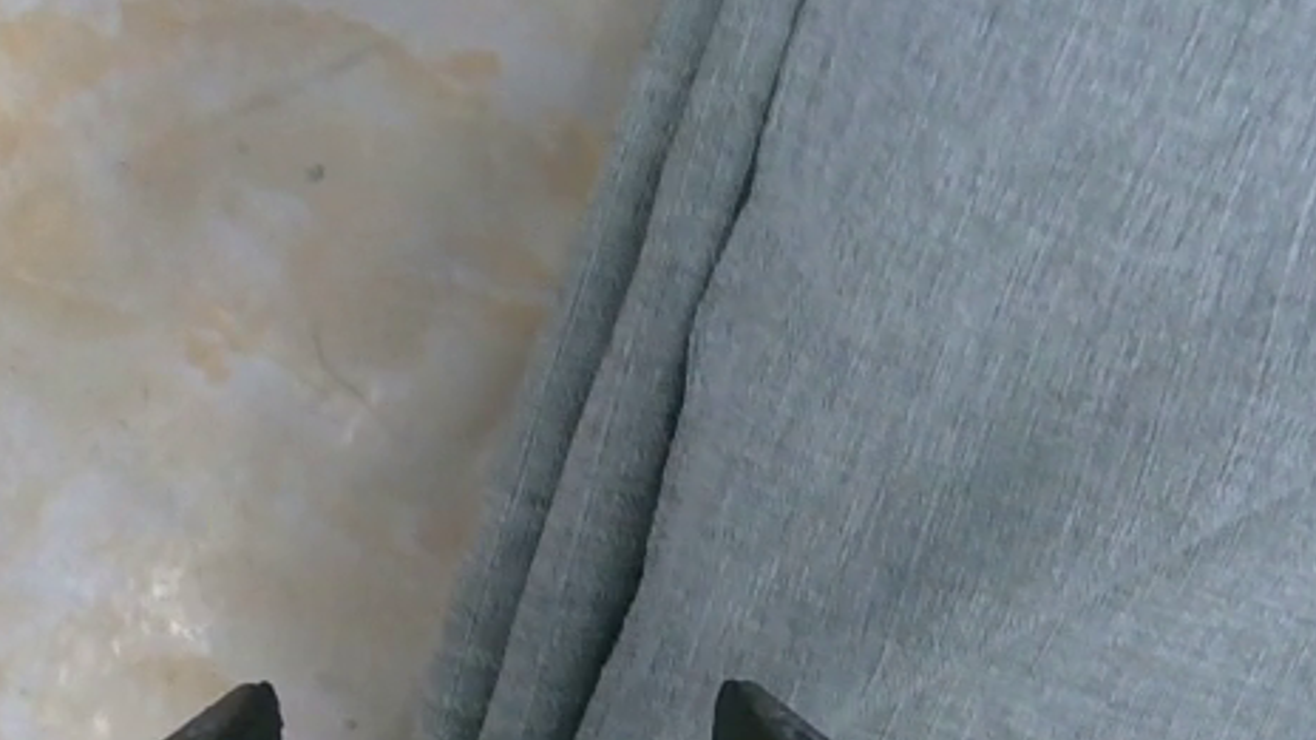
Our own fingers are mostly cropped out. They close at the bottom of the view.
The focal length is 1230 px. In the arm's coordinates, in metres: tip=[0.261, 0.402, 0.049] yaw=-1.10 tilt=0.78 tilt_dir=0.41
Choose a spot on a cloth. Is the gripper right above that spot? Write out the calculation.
Cloth: pixel (1127, 421)
Where the gripper would land: (488, 665)
Error right in the image ≈ 0.094 m
Error up in the image ≈ 0.036 m
Image right, in the arm's axes = (cos(yaw), sin(yaw)) = (cos(-1.10), sin(-1.10)) = (0.454, -0.891)
Image up, in the arm's axes = (-sin(yaw), cos(yaw)) = (0.891, 0.454)
Move = error right × image right + error up × image up = 0.094 × (0.454, -0.891) + 0.036 × (0.891, 0.454) = (0.075, -0.067) m
New position = tip + move = (0.261, 0.402) + (0.075, -0.067) = (0.336, 0.335) m
Distance to move = √(0.075² + (-0.067)²) = 0.101 m
Lined up (within 0.02 m)? 0.101 ≥ 0.02, so no
